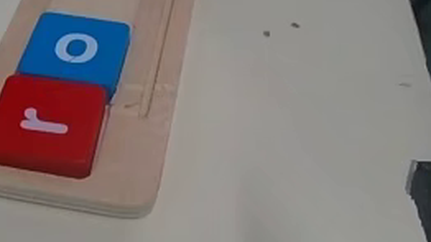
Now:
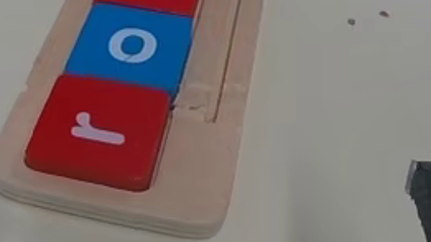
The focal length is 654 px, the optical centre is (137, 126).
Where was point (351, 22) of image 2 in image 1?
[266, 34]
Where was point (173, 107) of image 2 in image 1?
[110, 105]
